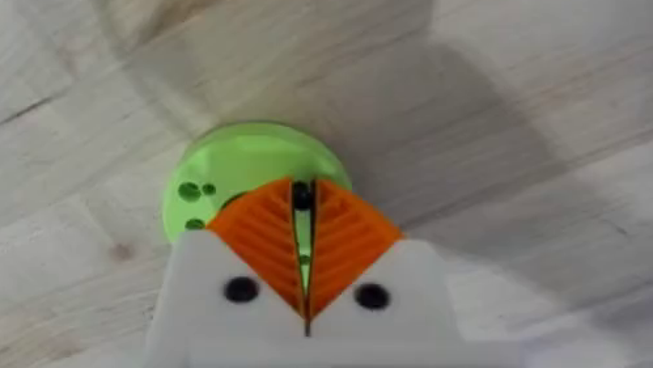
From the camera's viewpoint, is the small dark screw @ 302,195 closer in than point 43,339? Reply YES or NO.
YES
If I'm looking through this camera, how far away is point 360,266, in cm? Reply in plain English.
The distance from the camera to point 360,266 is 14.1 cm.
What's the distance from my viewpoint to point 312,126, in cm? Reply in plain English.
From the viewpoint of this photo, point 312,126 is 21.5 cm away.
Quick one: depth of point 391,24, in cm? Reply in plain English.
From where the picture was taken, point 391,24 is about 19.3 cm away.
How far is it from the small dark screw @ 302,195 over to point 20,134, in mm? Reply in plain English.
Going straight from the small dark screw @ 302,195 to point 20,134 covers 135 mm.
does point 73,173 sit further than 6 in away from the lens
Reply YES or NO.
YES
